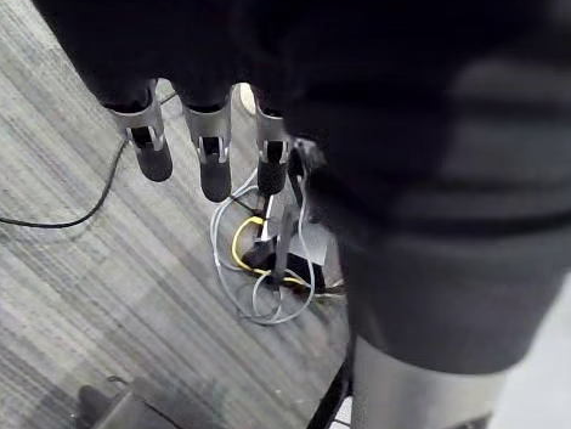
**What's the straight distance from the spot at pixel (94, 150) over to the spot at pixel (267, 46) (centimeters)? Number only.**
61.2

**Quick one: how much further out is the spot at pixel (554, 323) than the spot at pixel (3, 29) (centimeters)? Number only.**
14.2

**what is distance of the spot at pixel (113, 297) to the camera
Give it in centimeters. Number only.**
57.0

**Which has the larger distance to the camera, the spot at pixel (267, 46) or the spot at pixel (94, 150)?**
spot at pixel (94, 150)

